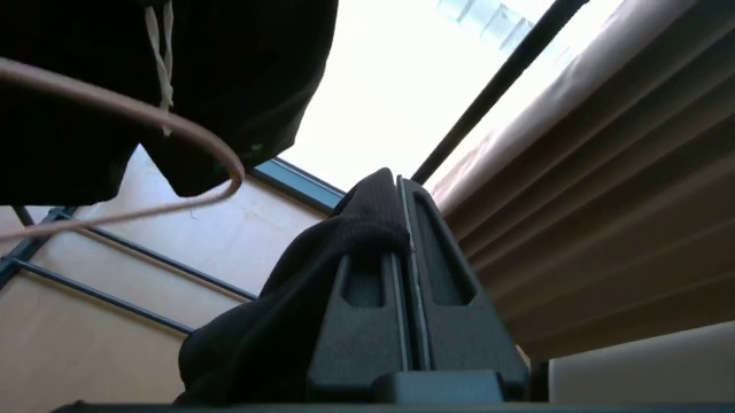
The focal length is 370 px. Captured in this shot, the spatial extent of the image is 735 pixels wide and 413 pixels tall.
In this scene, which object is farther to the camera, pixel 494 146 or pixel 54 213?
pixel 54 213

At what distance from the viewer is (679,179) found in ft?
2.309

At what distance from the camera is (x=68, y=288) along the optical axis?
105.8cm

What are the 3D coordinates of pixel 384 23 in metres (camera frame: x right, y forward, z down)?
(0.057, 1.001, -0.500)

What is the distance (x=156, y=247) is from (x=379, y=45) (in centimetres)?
92.9

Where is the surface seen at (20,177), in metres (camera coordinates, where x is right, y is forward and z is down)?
(-0.456, 0.494, -0.043)

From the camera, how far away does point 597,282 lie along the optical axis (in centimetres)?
104.7

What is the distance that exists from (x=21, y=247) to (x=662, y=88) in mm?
1544

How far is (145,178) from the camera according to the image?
128.9 centimetres

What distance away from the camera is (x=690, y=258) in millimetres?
891

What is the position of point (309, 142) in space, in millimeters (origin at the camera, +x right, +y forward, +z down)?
(-200, 1395, -246)

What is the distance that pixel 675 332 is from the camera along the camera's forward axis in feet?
3.536

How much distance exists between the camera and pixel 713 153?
650 millimetres

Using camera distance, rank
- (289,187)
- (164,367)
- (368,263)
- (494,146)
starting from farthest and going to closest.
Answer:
(289,187) → (164,367) → (494,146) → (368,263)

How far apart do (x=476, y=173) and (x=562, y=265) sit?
406 mm

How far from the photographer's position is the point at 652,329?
1115 millimetres

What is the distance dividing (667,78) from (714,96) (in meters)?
0.076

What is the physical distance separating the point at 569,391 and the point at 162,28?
1.553 metres

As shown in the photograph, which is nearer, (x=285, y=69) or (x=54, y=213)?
(x=285, y=69)

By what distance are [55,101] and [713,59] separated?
891mm

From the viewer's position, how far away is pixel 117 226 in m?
1.165

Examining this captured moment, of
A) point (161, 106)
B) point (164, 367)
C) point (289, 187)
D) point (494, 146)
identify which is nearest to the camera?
point (161, 106)

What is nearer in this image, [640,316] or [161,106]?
[161,106]
